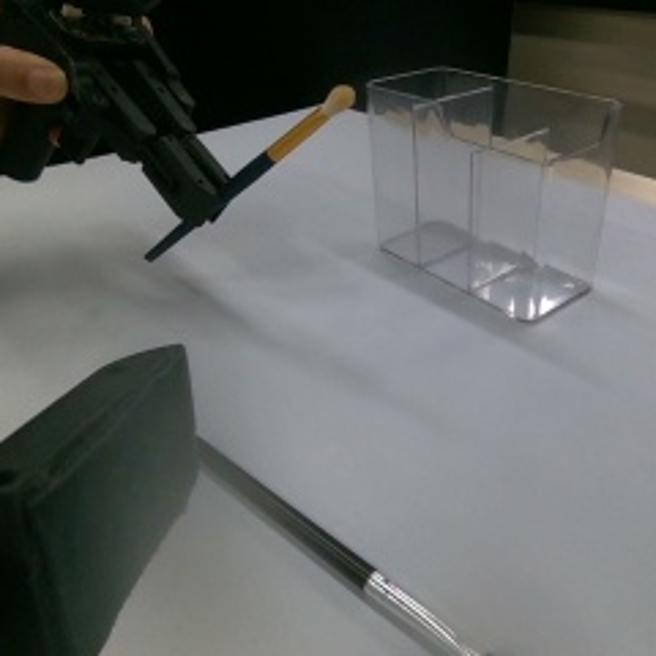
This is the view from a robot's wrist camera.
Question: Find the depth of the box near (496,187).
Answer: 27.6 centimeters.

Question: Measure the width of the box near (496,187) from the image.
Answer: 13.4 centimeters.

